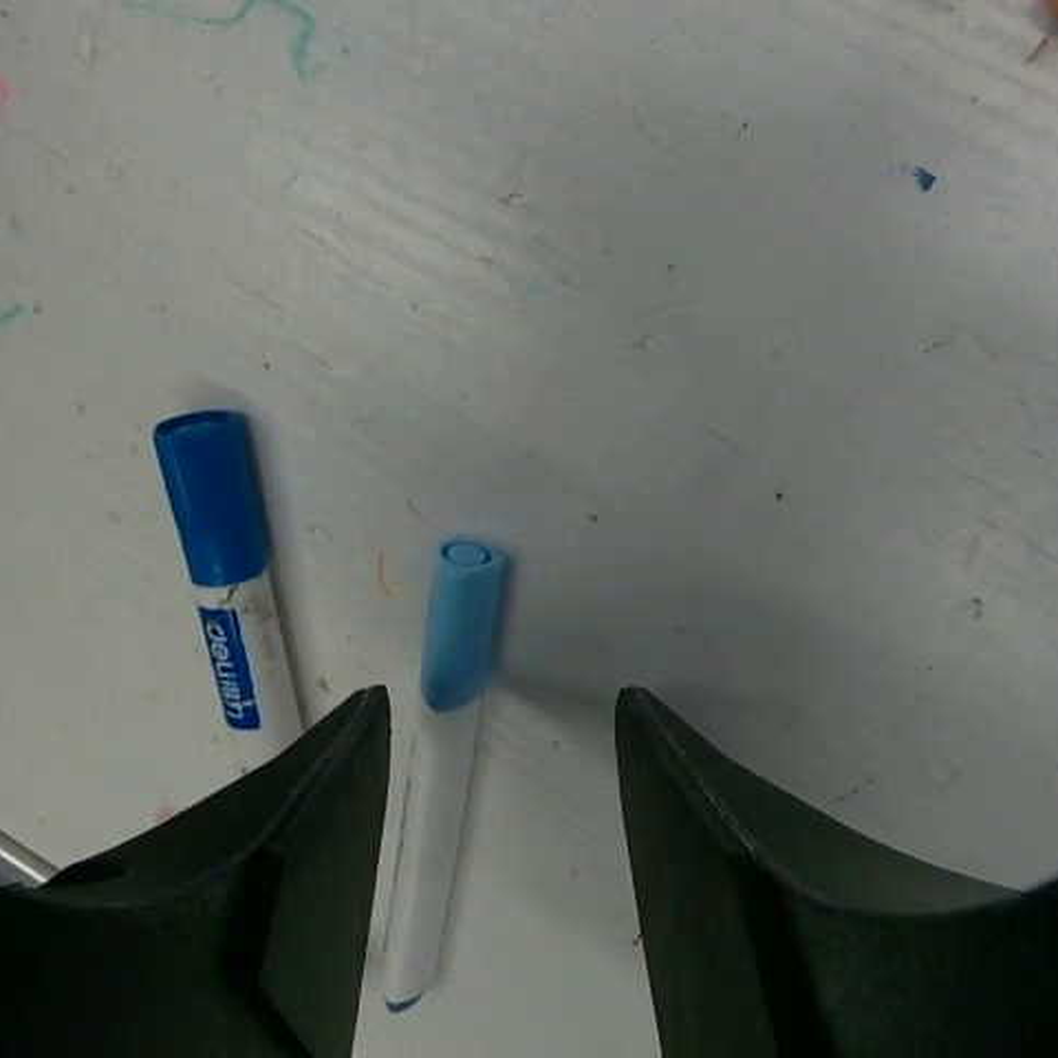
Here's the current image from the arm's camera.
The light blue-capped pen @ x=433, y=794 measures 12mm across.
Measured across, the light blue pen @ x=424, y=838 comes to 13mm.
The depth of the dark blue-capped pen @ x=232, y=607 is 165mm.
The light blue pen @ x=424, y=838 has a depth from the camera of 188mm.
